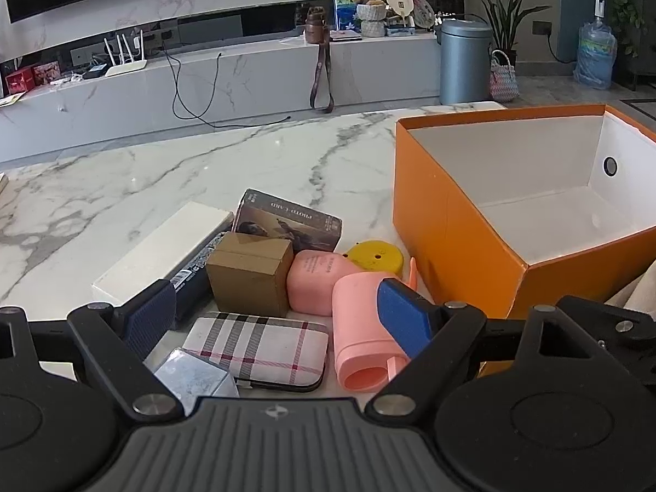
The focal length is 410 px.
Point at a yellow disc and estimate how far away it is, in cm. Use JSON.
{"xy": [373, 258], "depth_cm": 34.7}
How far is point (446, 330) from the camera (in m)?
0.09
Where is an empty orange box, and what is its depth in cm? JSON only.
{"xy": [455, 239], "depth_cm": 26.4}
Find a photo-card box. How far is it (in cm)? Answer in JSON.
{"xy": [288, 220], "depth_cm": 33.1}
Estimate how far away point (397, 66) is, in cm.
181.3
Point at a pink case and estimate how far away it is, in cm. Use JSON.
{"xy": [315, 280], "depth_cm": 30.5}
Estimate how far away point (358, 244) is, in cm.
36.6
